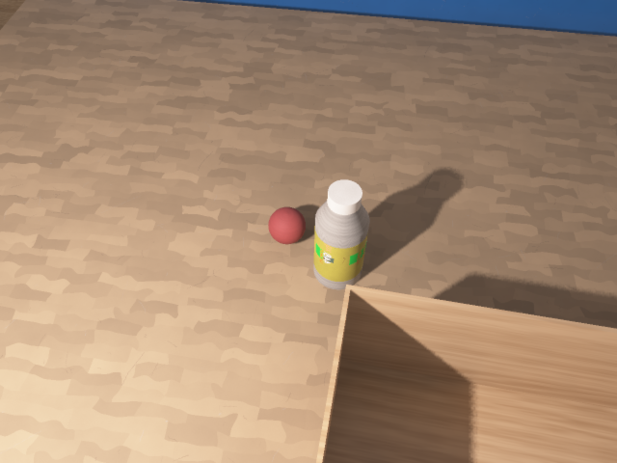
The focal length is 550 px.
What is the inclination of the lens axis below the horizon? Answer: About 52 deg
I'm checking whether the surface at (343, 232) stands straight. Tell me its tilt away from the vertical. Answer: About 27 deg
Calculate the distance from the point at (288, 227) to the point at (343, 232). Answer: About 3.6 inches
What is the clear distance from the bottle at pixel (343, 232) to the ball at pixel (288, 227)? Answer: About 0.9 inches
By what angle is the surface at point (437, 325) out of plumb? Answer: About 0 deg
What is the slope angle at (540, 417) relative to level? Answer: About 0 deg
